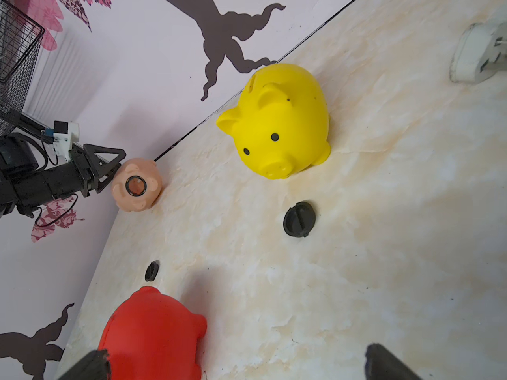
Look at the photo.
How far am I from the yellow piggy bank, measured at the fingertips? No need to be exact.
about 203 mm
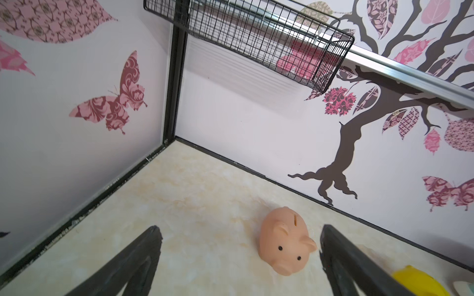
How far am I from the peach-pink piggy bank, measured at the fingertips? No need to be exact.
about 262 mm
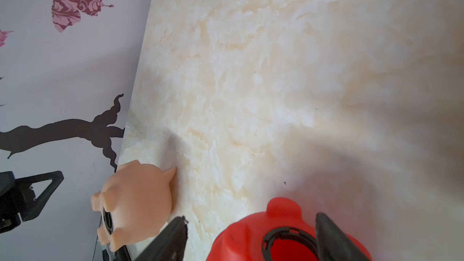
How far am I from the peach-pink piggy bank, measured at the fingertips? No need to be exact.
about 243 mm
